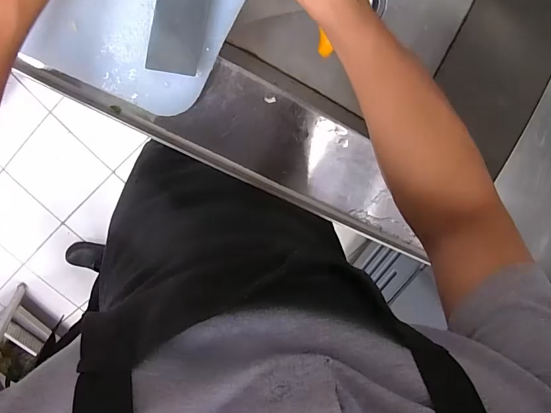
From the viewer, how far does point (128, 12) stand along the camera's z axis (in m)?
0.345

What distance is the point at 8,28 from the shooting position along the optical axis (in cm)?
21.6

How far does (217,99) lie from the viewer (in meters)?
0.435

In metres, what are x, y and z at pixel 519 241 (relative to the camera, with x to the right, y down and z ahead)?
(0.194, 0.034, 0.282)

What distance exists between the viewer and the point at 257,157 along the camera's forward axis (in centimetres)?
48.1

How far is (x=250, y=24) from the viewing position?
2.234ft

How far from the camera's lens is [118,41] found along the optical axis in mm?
358

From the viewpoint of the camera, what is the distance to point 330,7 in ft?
0.939

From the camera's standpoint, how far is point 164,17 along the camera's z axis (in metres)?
0.336

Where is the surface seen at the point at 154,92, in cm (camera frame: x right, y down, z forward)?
(-12.4, -11.6, 39.5)

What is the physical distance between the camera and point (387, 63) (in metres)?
0.293
